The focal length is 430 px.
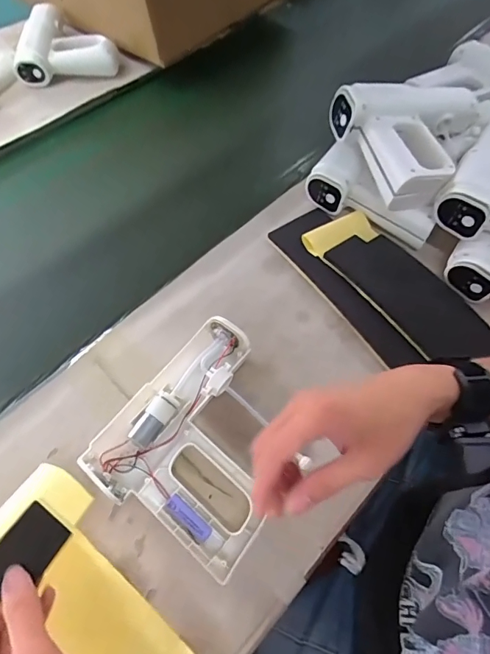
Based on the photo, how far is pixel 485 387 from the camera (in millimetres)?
332

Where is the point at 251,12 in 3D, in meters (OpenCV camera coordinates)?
(0.013, -0.629, 0.868)

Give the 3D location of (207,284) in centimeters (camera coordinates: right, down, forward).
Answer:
(-4.9, -5.5, 56.6)

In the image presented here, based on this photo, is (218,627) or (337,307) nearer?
(218,627)

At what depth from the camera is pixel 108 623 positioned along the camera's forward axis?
0.377 metres

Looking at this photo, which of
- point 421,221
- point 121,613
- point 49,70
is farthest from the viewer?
point 49,70

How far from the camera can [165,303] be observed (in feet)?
1.786

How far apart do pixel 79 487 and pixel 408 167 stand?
0.488 metres

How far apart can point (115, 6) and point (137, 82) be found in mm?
117

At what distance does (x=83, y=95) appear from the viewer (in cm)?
76.8

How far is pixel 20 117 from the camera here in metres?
0.739

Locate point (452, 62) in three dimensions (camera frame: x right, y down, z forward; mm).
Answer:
(344, -439, 720)

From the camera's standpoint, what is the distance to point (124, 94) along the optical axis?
0.819 meters

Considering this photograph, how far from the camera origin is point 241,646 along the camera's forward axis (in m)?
0.380

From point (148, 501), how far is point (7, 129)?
2.155 feet

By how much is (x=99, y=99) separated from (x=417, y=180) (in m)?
0.600

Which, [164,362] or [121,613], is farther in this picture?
[164,362]

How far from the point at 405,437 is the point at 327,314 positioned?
256mm

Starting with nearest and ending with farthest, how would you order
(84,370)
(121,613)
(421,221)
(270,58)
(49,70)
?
1. (121,613)
2. (84,370)
3. (421,221)
4. (49,70)
5. (270,58)

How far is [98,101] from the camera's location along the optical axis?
79.2 centimetres

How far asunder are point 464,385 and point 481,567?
0.508 ft

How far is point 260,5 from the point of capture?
0.866 metres

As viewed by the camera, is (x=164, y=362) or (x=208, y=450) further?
(x=164, y=362)
